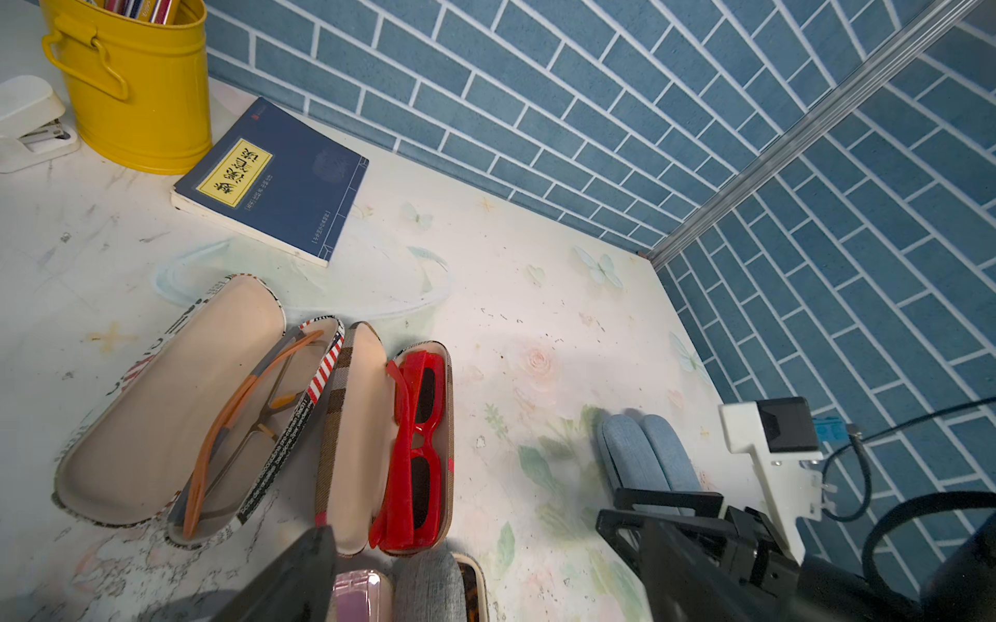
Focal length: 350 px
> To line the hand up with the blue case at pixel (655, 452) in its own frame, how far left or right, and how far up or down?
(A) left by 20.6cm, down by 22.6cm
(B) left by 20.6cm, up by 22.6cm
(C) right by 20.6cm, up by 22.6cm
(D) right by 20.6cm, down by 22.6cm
(D)
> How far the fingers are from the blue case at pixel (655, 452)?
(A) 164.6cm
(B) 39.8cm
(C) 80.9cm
(B)
